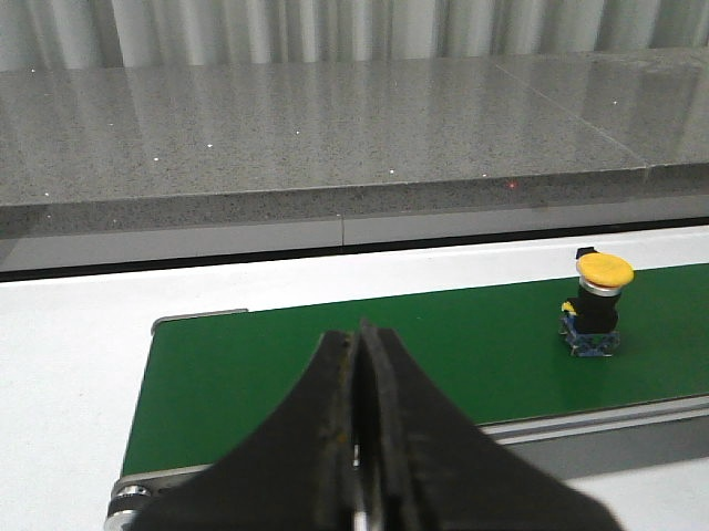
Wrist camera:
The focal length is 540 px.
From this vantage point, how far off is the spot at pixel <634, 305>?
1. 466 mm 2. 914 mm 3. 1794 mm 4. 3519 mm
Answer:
1
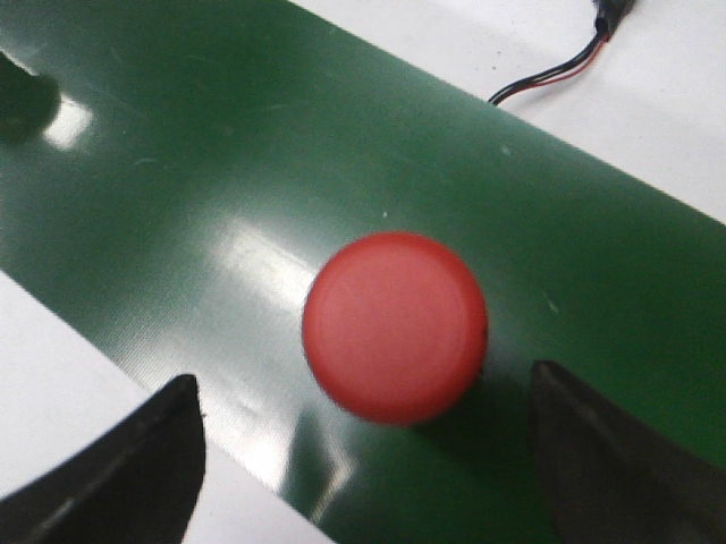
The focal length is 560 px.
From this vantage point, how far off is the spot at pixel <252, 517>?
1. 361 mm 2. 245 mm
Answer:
2
